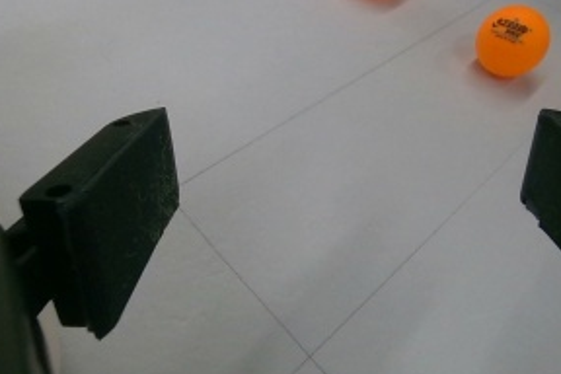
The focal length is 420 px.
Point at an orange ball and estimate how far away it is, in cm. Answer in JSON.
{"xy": [513, 32], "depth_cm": 22.9}
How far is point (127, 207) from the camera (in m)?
0.077
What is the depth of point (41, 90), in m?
0.217
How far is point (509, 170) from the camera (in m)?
0.208
